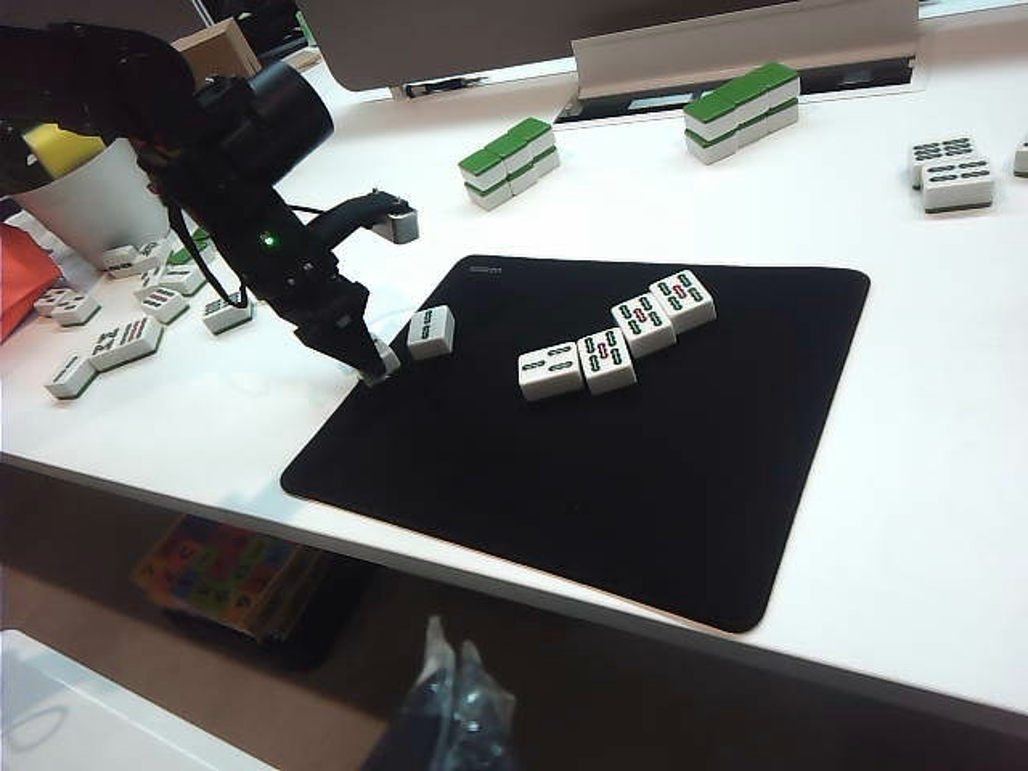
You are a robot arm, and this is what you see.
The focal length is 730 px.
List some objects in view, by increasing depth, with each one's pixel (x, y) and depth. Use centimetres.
1. black mat: [677, 490], 43.0 cm
2. white mahjong tile: [554, 370], 50.7 cm
3. white mahjong tile: [646, 328], 50.8 cm
4. white mahjong tile: [681, 296], 52.0 cm
5. white mahjong tile: [431, 331], 58.8 cm
6. green mahjong tile: [712, 106], 66.7 cm
7. green mahjong tile: [744, 89], 67.2 cm
8. green mahjong tile: [771, 74], 67.4 cm
9. green mahjong tile: [481, 161], 74.5 cm
10. green mahjong tile: [505, 146], 74.7 cm
11. green mahjong tile: [530, 129], 75.9 cm
12. red plastic bag: [26, 270], 93.1 cm
13. black pen: [412, 90], 108.8 cm

